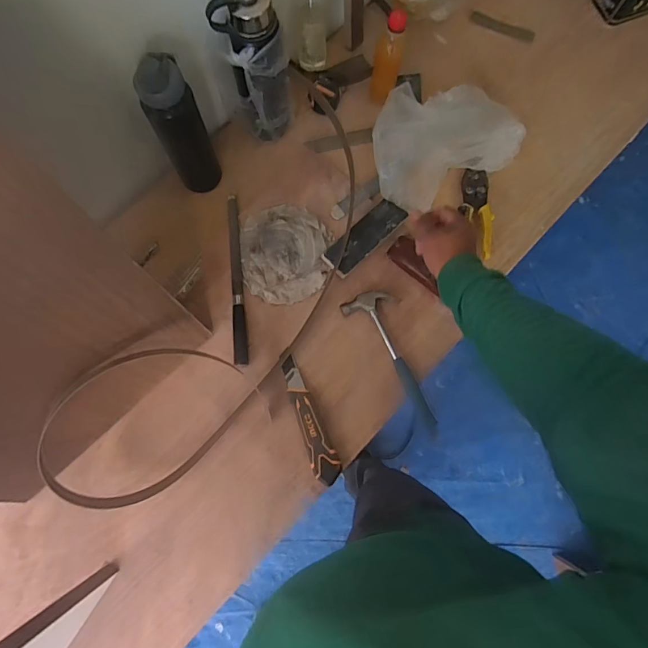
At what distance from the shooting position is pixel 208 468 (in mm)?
689

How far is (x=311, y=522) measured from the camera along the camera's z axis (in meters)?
1.262

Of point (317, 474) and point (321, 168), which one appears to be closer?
point (317, 474)

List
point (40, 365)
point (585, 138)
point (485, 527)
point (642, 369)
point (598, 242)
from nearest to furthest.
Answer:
point (642, 369)
point (40, 365)
point (585, 138)
point (485, 527)
point (598, 242)

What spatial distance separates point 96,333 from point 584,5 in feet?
3.747

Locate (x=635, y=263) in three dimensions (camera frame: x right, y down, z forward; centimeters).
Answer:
(105.9, -20.4, 143.7)

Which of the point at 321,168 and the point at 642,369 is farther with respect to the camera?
the point at 321,168

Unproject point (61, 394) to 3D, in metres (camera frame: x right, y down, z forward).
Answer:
(-0.358, 0.097, 0.563)

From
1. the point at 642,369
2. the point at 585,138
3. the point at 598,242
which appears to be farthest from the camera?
the point at 598,242

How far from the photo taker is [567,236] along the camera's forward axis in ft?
4.712

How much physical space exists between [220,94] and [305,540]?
1.185 meters

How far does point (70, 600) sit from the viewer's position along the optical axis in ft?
1.720

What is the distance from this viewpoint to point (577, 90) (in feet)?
2.793

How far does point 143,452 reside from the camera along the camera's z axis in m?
0.691

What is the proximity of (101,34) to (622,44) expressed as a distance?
0.974 m

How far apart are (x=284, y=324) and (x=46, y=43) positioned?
498 millimetres

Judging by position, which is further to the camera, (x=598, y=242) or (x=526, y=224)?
(x=598, y=242)

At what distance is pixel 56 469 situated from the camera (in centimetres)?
63.3

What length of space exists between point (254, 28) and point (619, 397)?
654 millimetres

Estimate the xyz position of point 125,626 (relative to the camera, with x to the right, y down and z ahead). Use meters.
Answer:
(-0.310, 0.471, 0.645)

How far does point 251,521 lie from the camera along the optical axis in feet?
2.192

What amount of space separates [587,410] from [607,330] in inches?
51.32

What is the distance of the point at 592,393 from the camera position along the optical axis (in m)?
0.326
